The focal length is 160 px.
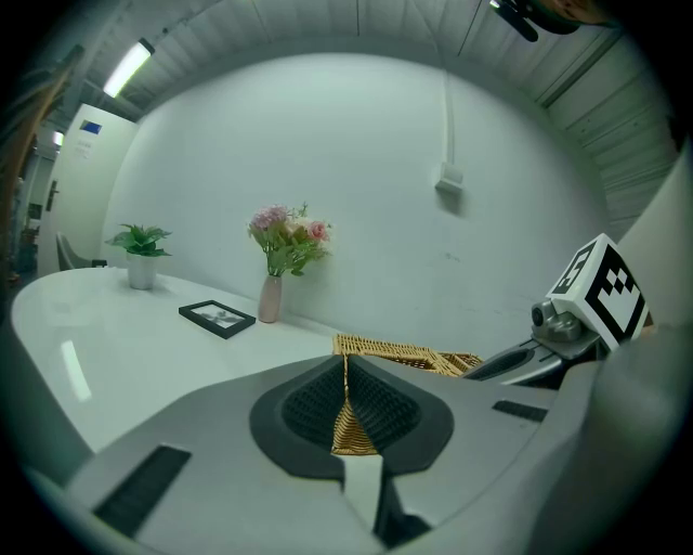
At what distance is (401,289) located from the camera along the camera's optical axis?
51.6 centimetres

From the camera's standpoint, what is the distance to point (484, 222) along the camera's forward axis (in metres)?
0.49

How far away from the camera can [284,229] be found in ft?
1.22

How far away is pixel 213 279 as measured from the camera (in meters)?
0.56

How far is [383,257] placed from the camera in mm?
518

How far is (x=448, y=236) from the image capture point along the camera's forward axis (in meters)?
0.50

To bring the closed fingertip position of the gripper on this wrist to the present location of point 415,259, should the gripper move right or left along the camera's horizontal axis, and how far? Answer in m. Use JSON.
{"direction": "right", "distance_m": 0.221}

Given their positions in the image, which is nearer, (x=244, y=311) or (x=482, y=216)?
(x=244, y=311)

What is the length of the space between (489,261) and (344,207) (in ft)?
1.86

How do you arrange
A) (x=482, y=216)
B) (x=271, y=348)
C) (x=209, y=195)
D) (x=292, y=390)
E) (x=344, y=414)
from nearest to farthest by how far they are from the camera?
(x=292, y=390), (x=344, y=414), (x=271, y=348), (x=482, y=216), (x=209, y=195)

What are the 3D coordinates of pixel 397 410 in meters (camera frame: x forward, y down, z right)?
(0.061, 0.061, 0.024)

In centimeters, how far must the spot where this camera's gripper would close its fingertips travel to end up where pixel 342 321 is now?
43.2

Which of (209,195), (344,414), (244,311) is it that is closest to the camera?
(344,414)

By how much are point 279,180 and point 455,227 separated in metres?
0.66

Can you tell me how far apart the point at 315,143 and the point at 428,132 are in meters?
0.45

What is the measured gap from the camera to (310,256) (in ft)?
1.51

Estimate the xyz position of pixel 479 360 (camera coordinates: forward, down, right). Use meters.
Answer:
(0.272, 0.180, 0.287)

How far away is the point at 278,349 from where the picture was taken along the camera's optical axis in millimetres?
319

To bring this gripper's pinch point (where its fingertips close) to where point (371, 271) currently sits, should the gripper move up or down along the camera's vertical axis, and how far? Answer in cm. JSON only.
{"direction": "up", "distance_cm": 6.9}

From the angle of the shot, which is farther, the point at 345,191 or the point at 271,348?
the point at 345,191

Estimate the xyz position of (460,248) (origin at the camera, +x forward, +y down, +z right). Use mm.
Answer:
(501, -97, 403)

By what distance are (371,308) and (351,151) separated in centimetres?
56.7

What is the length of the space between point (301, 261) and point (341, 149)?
1.473ft

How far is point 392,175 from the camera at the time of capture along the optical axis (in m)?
0.51

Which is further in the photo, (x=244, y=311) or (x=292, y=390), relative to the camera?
(x=244, y=311)

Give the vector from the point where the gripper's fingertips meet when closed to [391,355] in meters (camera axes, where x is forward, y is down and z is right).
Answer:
(0.113, 0.062, 0.060)

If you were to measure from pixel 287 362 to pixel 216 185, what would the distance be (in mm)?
775
